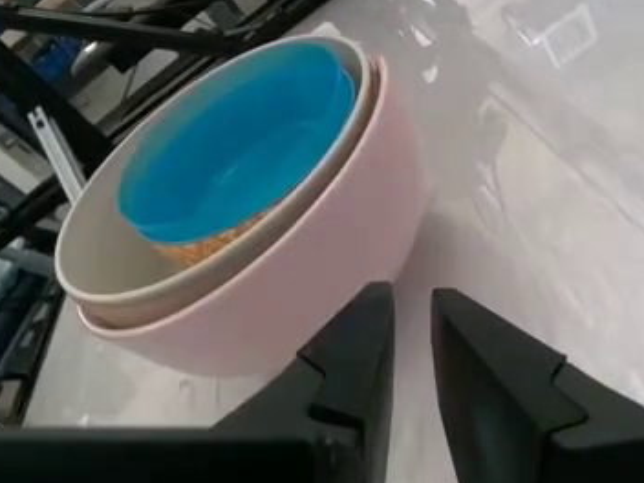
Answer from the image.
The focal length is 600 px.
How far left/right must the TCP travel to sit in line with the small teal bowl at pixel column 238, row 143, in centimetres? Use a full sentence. Lining my fingers up with the small teal bowl at pixel column 238, row 143 takes a sideways move of 7.9 centimetres to the left.
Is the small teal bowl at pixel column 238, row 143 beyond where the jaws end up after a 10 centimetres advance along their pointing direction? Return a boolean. true
